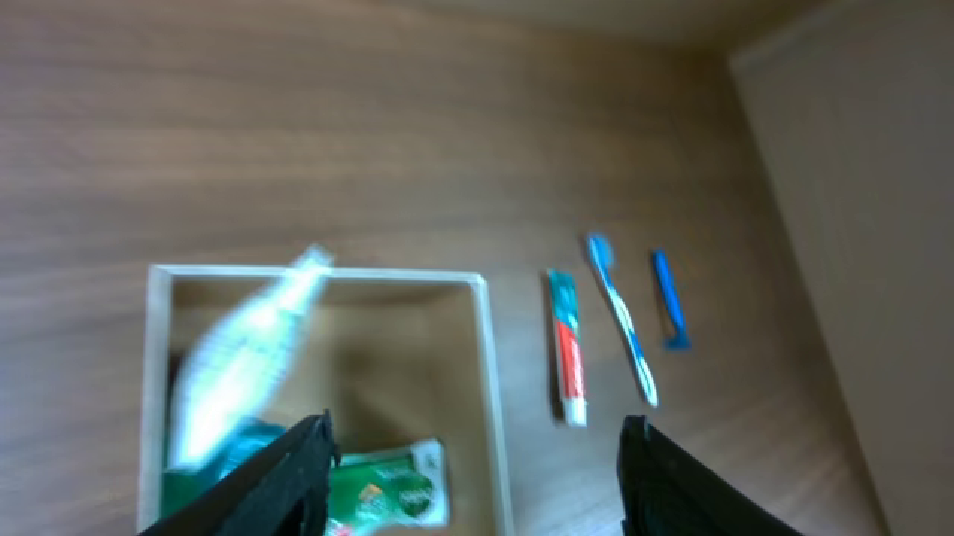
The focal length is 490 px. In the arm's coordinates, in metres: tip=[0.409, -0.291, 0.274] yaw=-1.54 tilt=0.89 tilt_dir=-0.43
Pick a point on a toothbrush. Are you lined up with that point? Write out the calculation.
Toothbrush: at (598, 243)
Where the gripper would land if lowered straight down: (275, 427)
Error right in the image ≈ 0.295 m
Error up in the image ≈ 0.189 m
Image right, in the arm's axes = (cos(yaw), sin(yaw)) = (cos(-1.54), sin(-1.54)) = (0.031, -1.000)
Image up, in the arm's axes = (-sin(yaw), cos(yaw)) = (1.000, 0.031)
Move = error right × image right + error up × image up = 0.295 × (0.031, -1.000) + 0.189 × (1.000, 0.031) = (0.198, -0.289) m
Target = tip + move = (0.409, -0.291) + (0.198, -0.289) = (0.607, -0.580) m
Distance to move = √(0.198² + (-0.289)²) = 0.350 m
Lined up (within 0.02 m)? 0.350 ≥ 0.02, so no
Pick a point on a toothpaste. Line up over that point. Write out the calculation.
Toothpaste: at (564, 305)
Where the gripper would land if lowered straight down: (275, 427)
Error right in the image ≈ 0.245 m
Error up in the image ≈ 0.115 m
Image right, in the arm's axes = (cos(yaw), sin(yaw)) = (cos(-1.54), sin(-1.54)) = (0.031, -1.000)
Image up, in the arm's axes = (-sin(yaw), cos(yaw)) = (1.000, 0.031)
Move = error right × image right + error up × image up = 0.245 × (0.031, -1.000) + 0.115 × (1.000, 0.031) = (0.123, -0.241) m
Target = tip + move = (0.409, -0.291) + (0.123, -0.241) = (0.532, -0.532) m
Distance to move = √(0.123² + (-0.241)²) = 0.271 m
Lined up before the move (within 0.02 m)? 0.271 ≥ 0.02, so no
